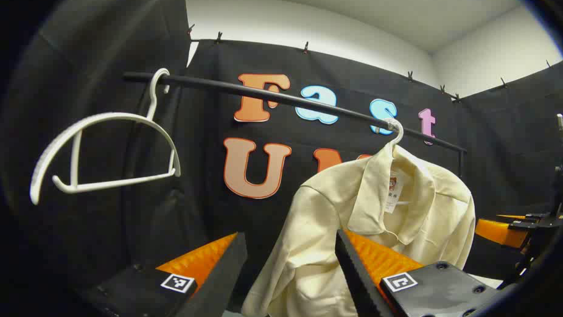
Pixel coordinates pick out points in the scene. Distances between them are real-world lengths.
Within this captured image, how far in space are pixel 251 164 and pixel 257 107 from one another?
0.989 feet

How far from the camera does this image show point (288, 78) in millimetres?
972

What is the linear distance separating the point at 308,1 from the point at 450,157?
230.2 centimetres

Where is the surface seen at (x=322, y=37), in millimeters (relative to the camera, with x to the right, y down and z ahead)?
(392, -1326, 1512)

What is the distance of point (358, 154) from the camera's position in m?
0.913

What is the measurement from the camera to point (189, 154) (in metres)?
0.835

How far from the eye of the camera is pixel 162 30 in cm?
48.1

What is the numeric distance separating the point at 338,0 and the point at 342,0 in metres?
0.043

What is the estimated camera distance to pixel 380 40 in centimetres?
165.1

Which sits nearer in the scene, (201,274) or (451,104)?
(201,274)

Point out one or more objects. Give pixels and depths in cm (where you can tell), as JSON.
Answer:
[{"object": "empty white hanger", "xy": [103, 151]}, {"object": "black rail", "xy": [291, 100], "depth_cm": 27.9}, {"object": "cream shirt", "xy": [383, 215]}]

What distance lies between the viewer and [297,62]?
101.8 centimetres

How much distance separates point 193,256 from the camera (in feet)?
0.337

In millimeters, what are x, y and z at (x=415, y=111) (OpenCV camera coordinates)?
(844, -325, 981)

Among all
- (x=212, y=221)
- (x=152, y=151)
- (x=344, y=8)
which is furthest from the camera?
(x=344, y=8)

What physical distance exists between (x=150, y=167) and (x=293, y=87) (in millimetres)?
819

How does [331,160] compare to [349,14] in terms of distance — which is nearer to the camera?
[331,160]

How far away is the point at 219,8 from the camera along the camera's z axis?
1.286m
